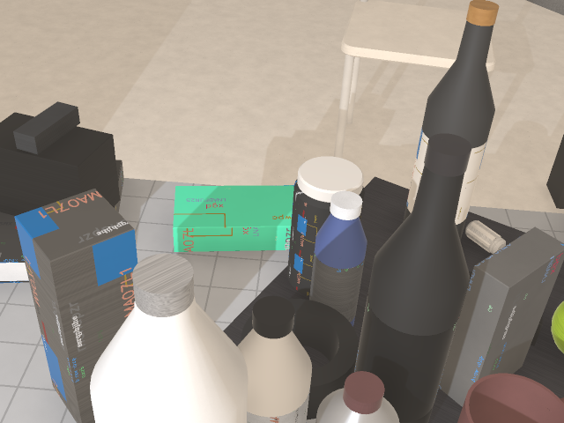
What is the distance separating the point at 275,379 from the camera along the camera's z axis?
0.493 meters

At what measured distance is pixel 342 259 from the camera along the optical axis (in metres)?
0.667

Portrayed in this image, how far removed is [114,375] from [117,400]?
13 mm

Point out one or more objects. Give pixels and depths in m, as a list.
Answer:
- box (501,311): 0.582 m

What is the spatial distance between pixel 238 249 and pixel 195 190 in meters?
0.099

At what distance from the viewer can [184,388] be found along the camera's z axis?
1.147 ft

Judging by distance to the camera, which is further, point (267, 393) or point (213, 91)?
point (213, 91)

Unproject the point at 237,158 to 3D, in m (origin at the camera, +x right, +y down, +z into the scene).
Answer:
(-0.150, -0.180, 2.304)

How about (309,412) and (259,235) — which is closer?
(309,412)

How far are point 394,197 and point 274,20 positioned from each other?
2.544 meters

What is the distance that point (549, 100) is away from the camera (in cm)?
277.3

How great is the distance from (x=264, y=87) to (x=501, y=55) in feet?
3.810

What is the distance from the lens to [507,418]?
1.968 ft

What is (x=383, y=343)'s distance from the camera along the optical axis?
1.816 ft

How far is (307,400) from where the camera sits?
0.526m

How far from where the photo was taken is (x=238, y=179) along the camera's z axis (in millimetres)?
2203

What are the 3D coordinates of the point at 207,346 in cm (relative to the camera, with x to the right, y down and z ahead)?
(-3.9, 7.1, 35.8)
